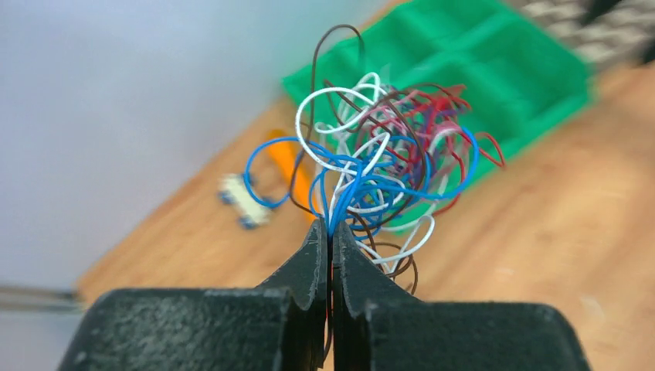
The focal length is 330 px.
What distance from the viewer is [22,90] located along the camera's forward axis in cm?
37.0

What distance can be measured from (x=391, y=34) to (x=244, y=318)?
2.264 feet

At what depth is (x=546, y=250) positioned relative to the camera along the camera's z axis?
46.0cm

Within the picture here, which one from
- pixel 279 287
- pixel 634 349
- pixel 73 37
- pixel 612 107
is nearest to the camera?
pixel 279 287

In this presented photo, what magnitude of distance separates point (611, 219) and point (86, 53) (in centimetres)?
70.9

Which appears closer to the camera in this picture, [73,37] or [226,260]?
[73,37]

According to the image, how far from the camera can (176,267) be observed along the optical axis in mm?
562

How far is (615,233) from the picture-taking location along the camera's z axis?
0.45 meters

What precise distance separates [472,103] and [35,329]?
763mm

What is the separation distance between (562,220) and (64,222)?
0.74 metres

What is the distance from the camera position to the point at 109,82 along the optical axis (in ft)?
1.39

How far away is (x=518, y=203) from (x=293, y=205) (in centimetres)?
34.8

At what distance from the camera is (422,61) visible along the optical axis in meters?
0.59

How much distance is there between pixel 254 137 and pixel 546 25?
0.55 meters

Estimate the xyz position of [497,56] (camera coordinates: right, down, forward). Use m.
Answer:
(0.286, -0.232, 0.579)

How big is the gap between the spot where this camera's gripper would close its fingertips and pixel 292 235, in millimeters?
403

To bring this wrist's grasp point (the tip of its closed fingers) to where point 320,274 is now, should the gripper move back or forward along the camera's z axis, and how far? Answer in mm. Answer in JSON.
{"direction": "back", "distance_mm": 61}

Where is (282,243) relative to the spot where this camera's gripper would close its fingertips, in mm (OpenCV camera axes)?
(-81, 70, 391)

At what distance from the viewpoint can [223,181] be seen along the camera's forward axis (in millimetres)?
607

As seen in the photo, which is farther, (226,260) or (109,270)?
(109,270)

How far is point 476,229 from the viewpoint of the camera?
0.49 m

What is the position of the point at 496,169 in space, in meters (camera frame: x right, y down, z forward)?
(0.253, -0.030, 0.517)

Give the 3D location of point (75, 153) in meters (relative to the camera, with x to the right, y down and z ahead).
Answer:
(-0.354, -0.048, 0.452)

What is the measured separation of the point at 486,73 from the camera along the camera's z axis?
0.49 m

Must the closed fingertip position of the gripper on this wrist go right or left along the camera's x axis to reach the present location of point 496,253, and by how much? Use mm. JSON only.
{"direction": "right", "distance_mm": 233}

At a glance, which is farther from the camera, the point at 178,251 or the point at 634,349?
the point at 178,251

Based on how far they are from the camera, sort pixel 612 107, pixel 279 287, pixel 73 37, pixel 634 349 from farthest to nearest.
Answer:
pixel 612 107
pixel 634 349
pixel 73 37
pixel 279 287
